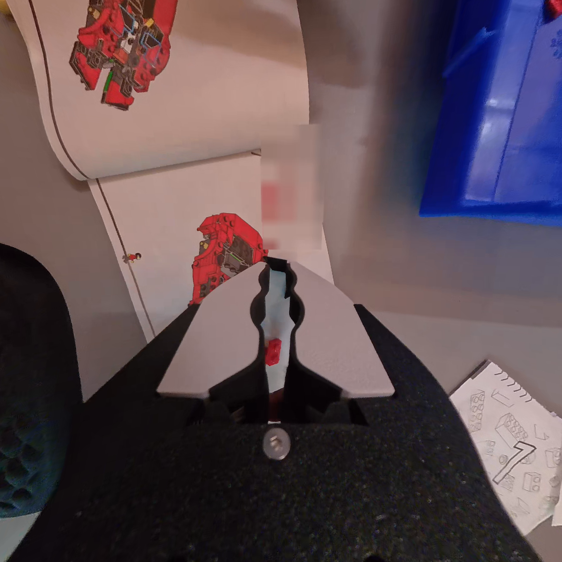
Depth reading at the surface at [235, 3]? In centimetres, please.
11.2 cm.
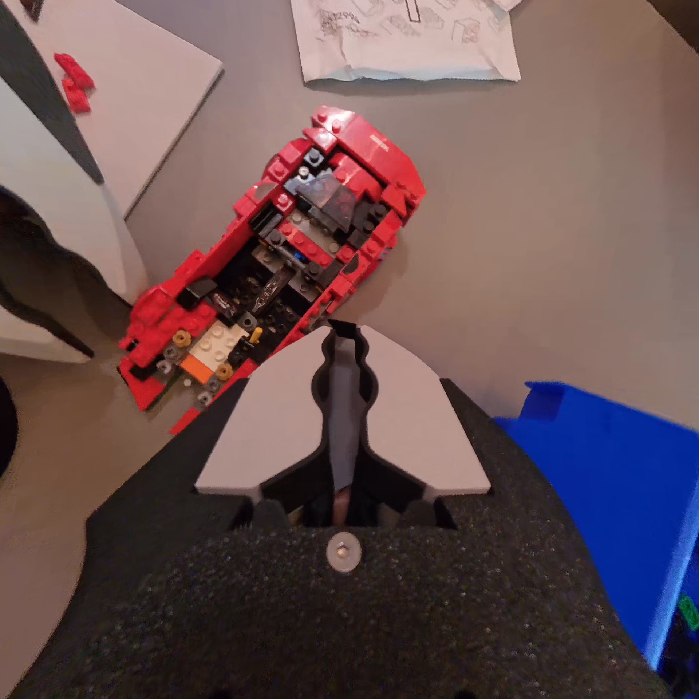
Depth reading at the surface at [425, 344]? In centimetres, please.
16.7 cm.
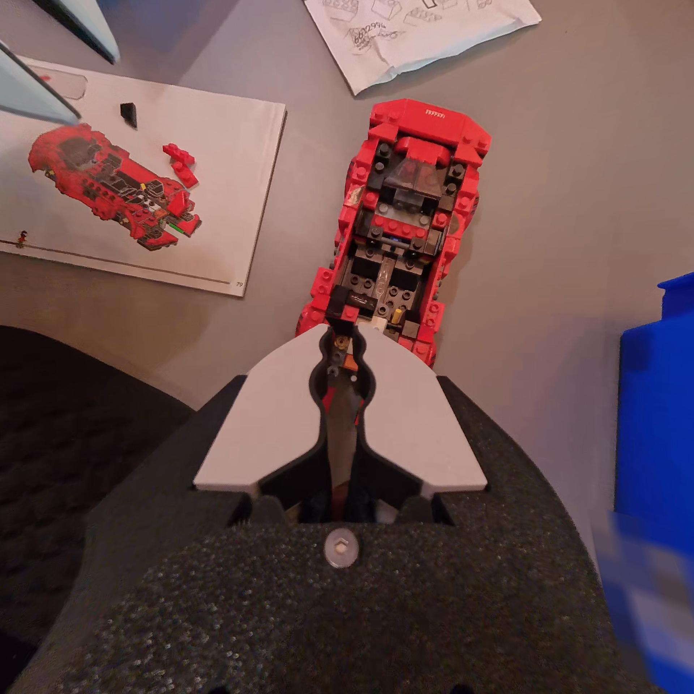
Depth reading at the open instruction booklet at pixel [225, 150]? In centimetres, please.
18.2 cm.
